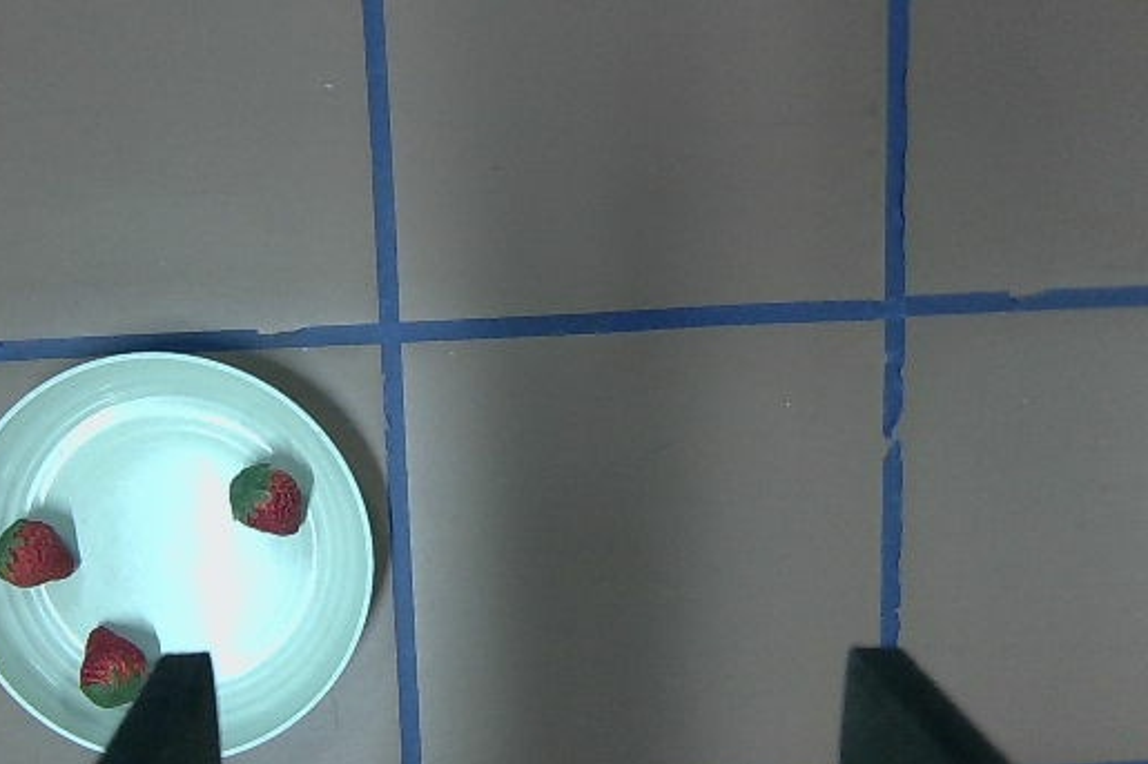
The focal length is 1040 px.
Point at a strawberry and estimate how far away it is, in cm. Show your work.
Location: (268, 502)
Edges: (232, 481), (302, 516)
Apparent size = √((302 - 232)² + (516 - 481)²) = 78 px
True size ≈ 3.6 cm
Depth = focal length · true size / apparent size = 1040 · 3.6 / 78 = 48.0 cm
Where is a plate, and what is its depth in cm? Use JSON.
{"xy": [125, 448], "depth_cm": 50.2}
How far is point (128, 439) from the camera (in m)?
0.501
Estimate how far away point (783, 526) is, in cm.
50.9
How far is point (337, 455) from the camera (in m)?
0.482
